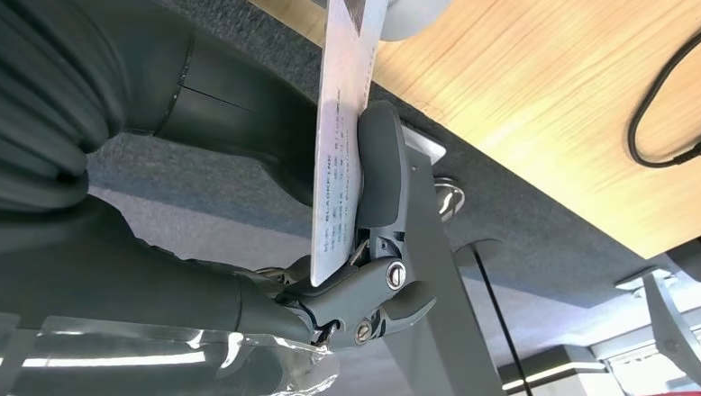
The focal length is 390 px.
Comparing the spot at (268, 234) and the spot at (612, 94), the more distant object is the spot at (268, 234).
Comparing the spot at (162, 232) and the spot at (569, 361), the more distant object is the spot at (569, 361).
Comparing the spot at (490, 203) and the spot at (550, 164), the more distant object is the spot at (490, 203).
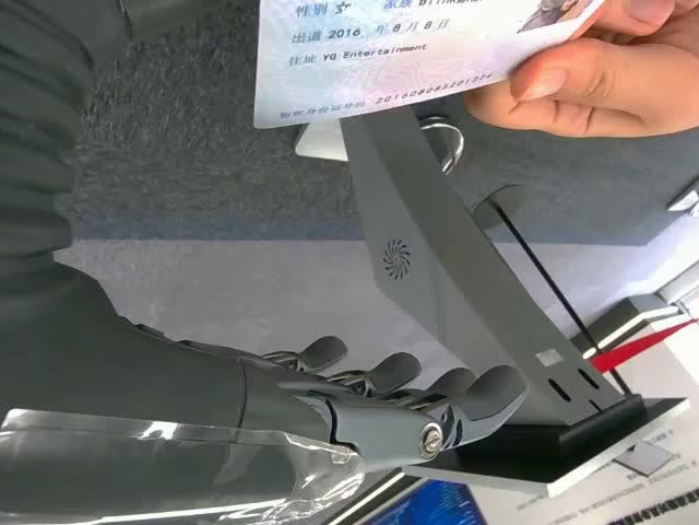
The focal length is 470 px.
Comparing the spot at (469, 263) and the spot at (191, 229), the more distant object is the spot at (191, 229).
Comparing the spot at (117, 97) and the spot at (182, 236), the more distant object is the spot at (182, 236).
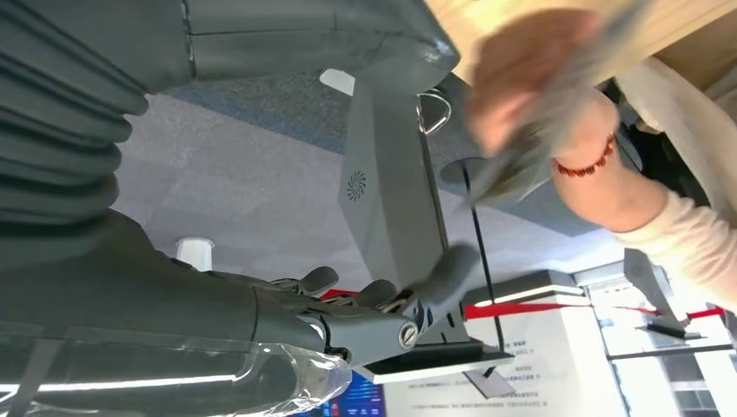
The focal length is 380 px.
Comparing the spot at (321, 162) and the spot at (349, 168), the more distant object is the spot at (321, 162).
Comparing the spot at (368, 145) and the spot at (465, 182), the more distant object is the spot at (465, 182).
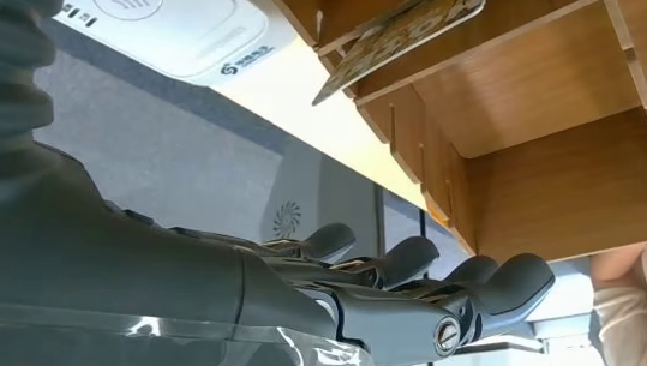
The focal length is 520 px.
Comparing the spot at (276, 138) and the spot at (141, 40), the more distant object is the spot at (276, 138).
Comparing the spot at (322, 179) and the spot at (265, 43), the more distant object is the spot at (322, 179).
